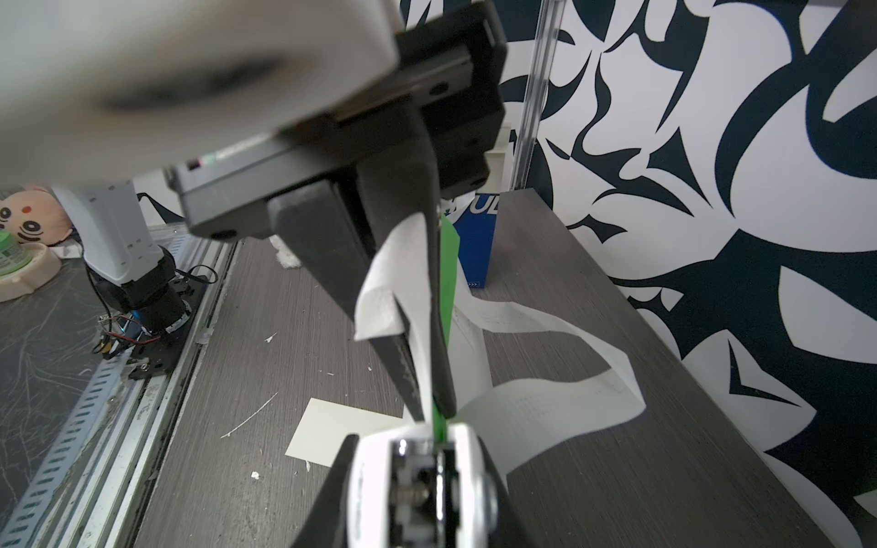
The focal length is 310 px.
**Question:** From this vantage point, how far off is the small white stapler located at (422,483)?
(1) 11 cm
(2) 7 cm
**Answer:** 2

